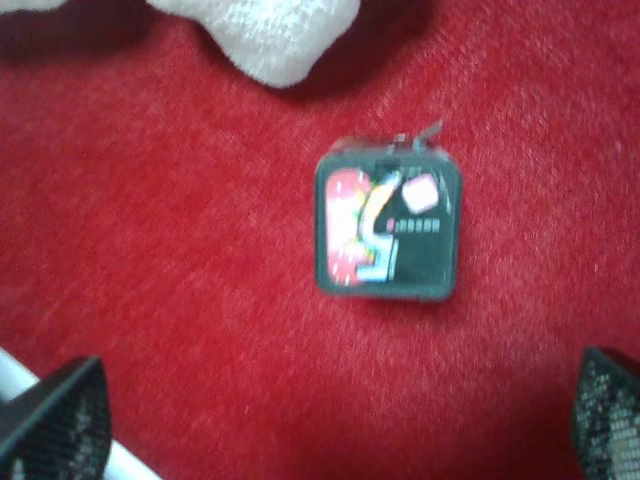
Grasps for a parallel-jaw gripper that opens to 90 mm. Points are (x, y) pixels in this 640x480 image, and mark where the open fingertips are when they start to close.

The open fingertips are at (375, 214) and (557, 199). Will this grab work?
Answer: No

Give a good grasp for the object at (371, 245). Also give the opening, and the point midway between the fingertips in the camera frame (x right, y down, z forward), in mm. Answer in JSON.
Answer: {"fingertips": [[289, 202], [483, 206]], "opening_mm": 65, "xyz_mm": [21, -12, 206]}

